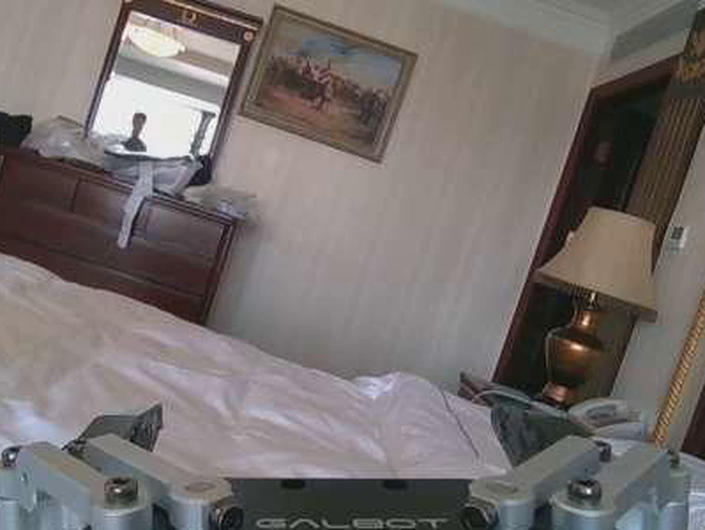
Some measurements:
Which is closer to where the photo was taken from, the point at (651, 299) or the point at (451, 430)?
the point at (451, 430)

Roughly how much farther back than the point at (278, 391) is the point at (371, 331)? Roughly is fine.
2.4 m

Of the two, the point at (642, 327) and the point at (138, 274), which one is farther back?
the point at (138, 274)

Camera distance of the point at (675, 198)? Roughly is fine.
2.7 m

